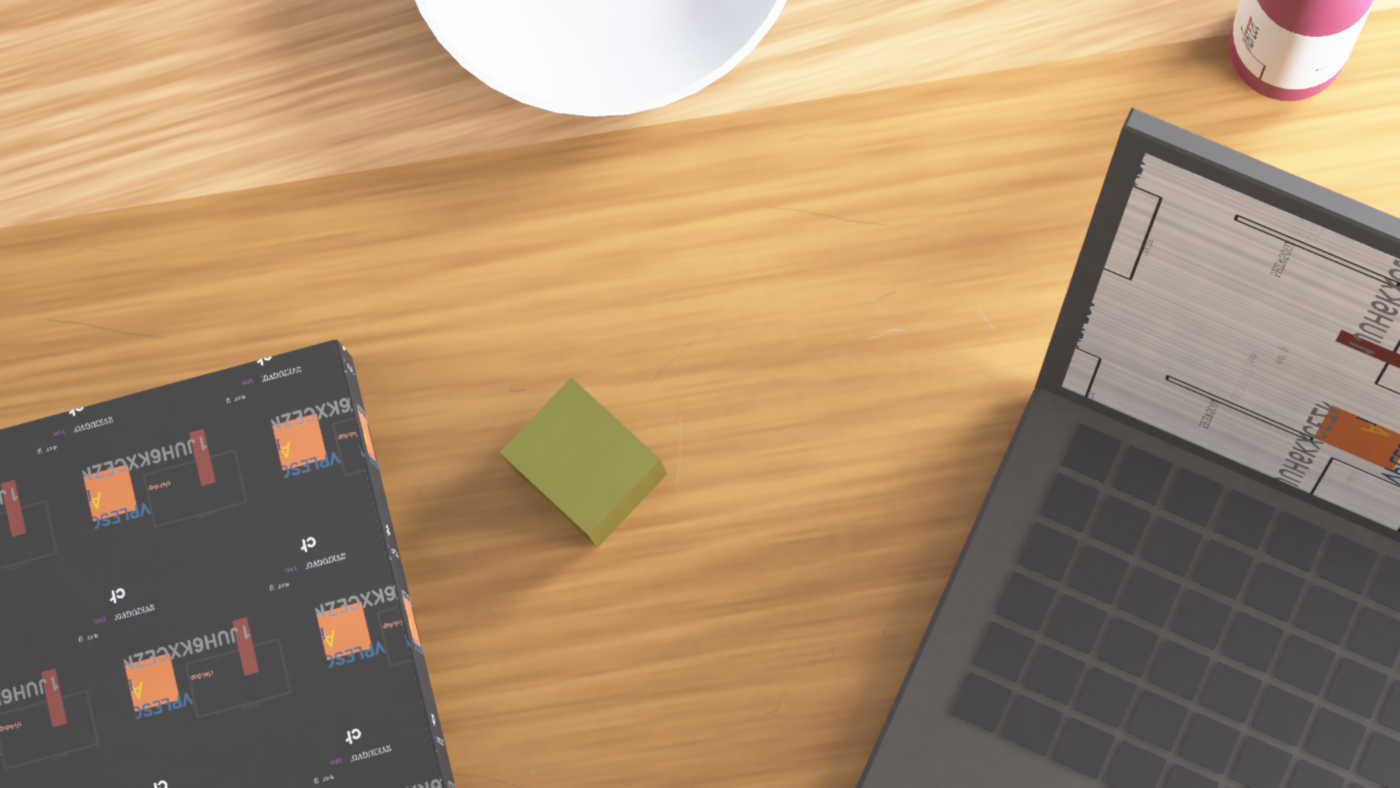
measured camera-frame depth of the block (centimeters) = 104.1
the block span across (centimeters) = 4.7
